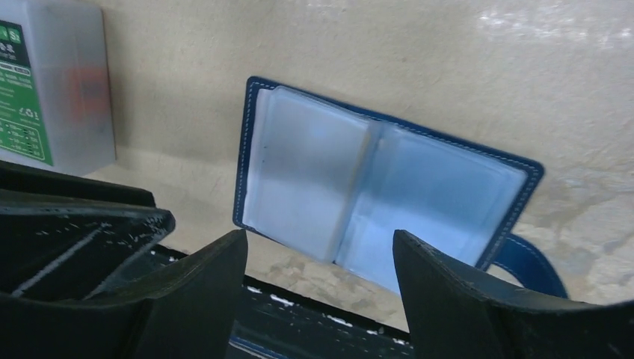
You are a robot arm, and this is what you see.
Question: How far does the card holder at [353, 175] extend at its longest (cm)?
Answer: ~15.9 cm

